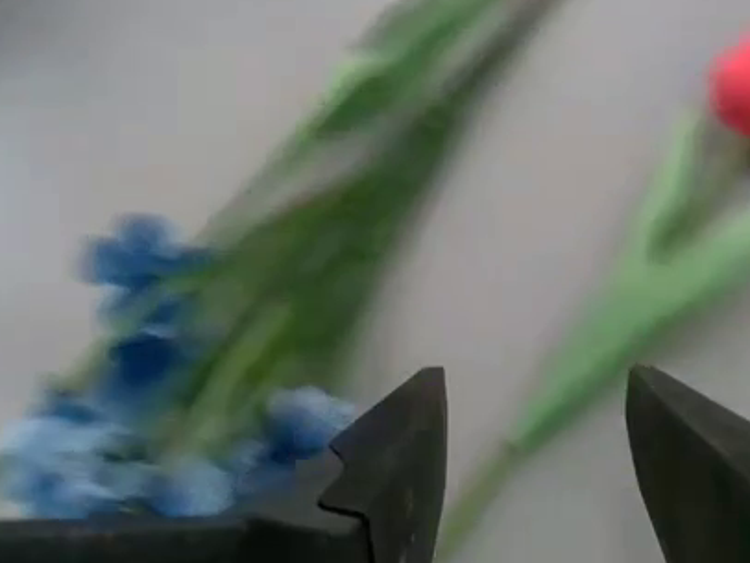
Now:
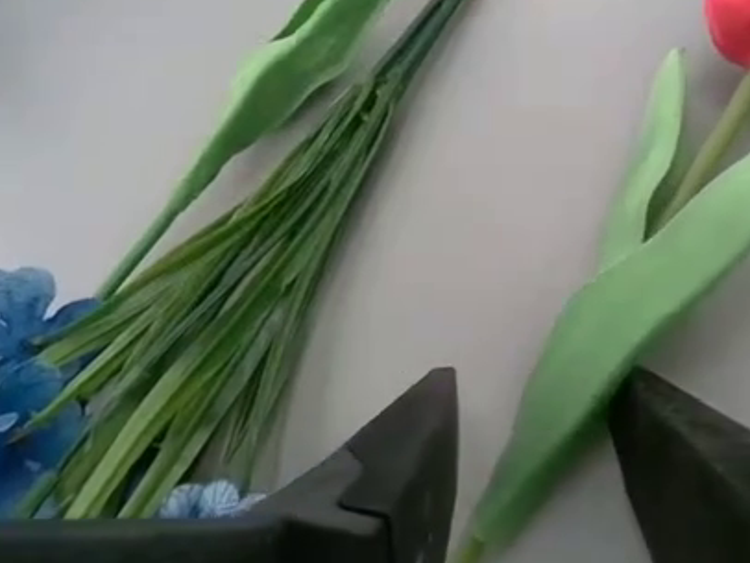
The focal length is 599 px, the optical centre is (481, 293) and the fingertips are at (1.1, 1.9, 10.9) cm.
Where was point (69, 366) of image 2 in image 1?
[192, 294]
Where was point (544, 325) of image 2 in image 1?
[564, 311]
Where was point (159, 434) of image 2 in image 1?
[270, 352]
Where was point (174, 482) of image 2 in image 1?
[282, 388]
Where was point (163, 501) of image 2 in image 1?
[274, 401]
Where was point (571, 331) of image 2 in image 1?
[586, 323]
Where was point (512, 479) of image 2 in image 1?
[536, 411]
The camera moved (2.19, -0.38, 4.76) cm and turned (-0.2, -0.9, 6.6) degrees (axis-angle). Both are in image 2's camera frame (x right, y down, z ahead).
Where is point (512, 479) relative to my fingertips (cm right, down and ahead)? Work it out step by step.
Match in image 1: (536, 411)
Lens distortion: small
Without the rotation = (536, 411) rotated by (0.2, 0.9, -6.6) degrees = (559, 401)
Disparity in y = 401 − 479 = -78 px
Pixels from centre = 401 − 293 = 108 px
Depth = (focal length × move down − pixels from centre × move ahead) ÷ disparity = (599 × (-0.38) − 108 × 4.76) ÷ (-78) = (-227.62 − 514.08) ÷ (-78) = -741.7 ÷ (-78) = 9.5 cm
Right of the camera = (x − centre x) × depth ÷ focal length = (512 − 481) × 9.5 ÷ 599 = 0.5 cm
Down from the camera = (y − centre y) × depth ÷ focal length = (479 − 293) × 9.5 ÷ 599 = 2.9 cm
Offset = (right, down, depth) − fingertips = (0.5, 2.9, 9.5) − (1.1, 1.9, 10.9) = (-0.6, 1.0, -1.4) cm
Would the fingertips close on that exact spot? yes
